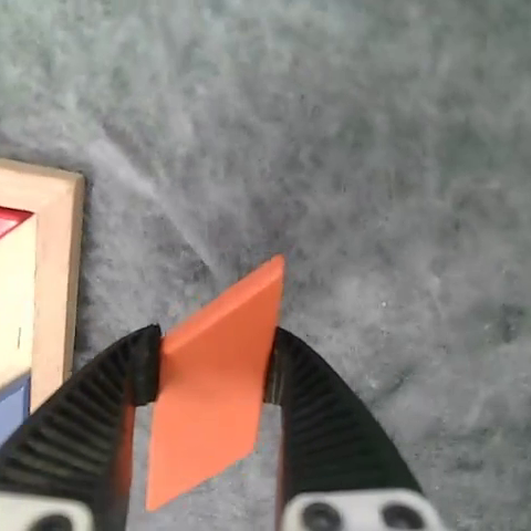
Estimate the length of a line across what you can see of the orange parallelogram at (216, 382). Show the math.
Real span ≈ 2.7 cm
Opposite edges: (161, 373), (262, 391)
Span in the image = √((262 − 161)² + (391 − 373)²) = 103 px
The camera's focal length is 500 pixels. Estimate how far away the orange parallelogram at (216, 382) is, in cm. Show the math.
Depth = focal length × real span ÷ span in the image = 500 × 2.7 ÷ 103 = 13.1 cm
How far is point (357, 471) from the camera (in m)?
0.08
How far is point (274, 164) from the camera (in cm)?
13.9
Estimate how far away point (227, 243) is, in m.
0.15
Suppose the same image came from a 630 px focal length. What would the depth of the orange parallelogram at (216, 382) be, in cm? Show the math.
Depth = focal length × real span ÷ span in the image = 630 × 2.7 ÷ 103 = 16.5 cm
